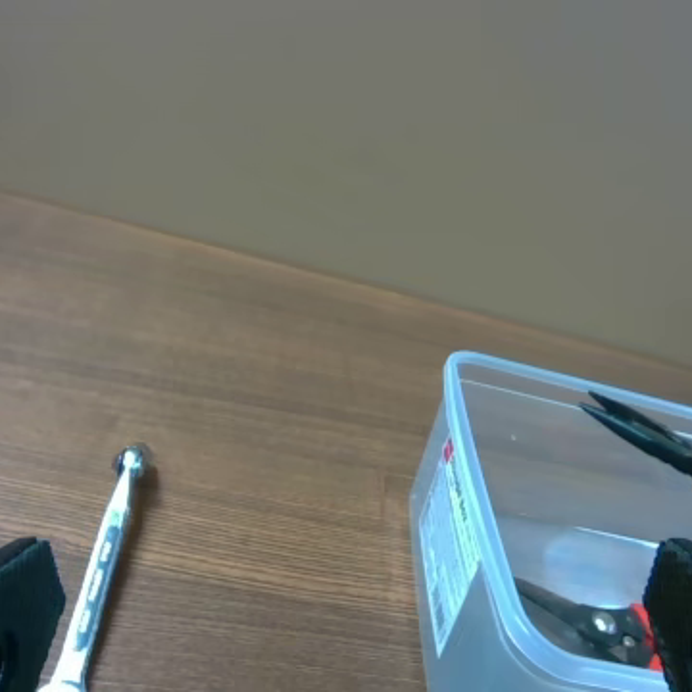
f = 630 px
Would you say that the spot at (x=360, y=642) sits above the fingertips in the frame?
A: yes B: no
B
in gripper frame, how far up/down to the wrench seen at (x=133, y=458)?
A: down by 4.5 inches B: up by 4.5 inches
A
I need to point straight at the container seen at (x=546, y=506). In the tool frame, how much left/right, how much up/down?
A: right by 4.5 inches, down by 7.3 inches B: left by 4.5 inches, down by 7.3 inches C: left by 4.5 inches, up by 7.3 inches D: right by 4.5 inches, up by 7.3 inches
A
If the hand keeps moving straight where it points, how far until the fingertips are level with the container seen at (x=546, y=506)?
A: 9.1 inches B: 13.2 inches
A
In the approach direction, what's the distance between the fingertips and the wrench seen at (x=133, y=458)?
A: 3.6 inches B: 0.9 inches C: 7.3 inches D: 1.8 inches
C
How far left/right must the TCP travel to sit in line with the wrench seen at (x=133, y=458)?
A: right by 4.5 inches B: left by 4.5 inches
B
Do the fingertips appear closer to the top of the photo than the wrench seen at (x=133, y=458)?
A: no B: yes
A
